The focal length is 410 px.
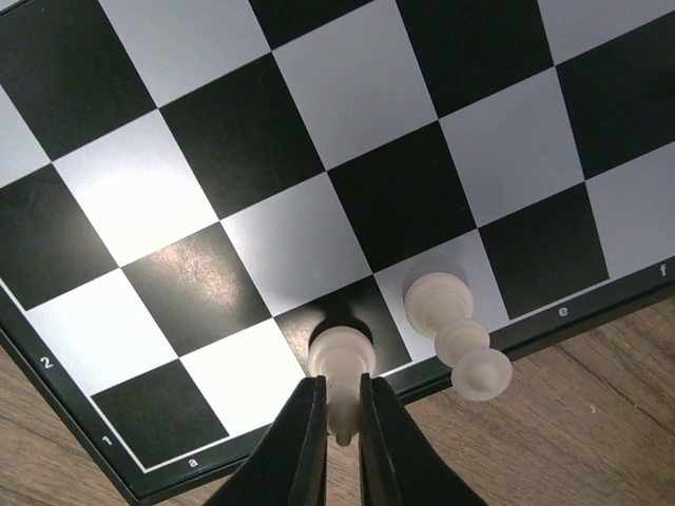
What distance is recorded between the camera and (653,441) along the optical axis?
0.16 metres

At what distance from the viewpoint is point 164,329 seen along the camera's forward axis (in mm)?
118

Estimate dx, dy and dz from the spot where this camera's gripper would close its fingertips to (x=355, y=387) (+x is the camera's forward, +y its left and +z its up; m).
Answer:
(0.000, -0.003, 0.003)

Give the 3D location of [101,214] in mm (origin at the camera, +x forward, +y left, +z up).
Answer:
(107, 61, 10)

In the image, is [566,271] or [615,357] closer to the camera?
[566,271]

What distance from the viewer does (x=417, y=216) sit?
11.1 centimetres

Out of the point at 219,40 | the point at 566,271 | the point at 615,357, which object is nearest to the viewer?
the point at 219,40

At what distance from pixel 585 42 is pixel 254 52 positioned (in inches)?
3.18

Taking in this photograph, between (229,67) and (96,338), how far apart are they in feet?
0.28

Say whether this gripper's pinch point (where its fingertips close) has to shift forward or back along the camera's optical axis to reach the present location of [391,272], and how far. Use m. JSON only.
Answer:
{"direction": "forward", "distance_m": 0.020}

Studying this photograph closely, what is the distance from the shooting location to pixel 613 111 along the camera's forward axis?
10.5 cm

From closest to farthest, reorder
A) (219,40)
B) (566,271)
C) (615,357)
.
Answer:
(219,40), (566,271), (615,357)

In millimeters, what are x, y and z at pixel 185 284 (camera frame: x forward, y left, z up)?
(114, 42, -9)

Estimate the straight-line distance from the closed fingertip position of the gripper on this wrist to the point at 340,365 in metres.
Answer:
0.01

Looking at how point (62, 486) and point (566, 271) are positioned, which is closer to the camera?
point (566, 271)

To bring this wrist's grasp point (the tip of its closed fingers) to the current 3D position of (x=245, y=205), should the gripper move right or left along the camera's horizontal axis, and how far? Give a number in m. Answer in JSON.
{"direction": "left", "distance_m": 0.025}

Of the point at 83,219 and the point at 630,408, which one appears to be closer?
the point at 83,219

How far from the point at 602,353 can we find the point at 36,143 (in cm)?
18.7

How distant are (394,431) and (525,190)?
77 millimetres

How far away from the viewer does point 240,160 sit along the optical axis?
10.5cm

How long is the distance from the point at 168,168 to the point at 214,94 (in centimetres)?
2.2

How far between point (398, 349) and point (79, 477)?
0.13 m

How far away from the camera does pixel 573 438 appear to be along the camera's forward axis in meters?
0.16

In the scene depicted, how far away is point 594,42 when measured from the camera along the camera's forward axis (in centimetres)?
10.0

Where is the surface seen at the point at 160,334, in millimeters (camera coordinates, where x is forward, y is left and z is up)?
(119, 51, -24)

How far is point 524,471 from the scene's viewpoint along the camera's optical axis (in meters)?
0.16

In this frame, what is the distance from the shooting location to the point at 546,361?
14.6 cm
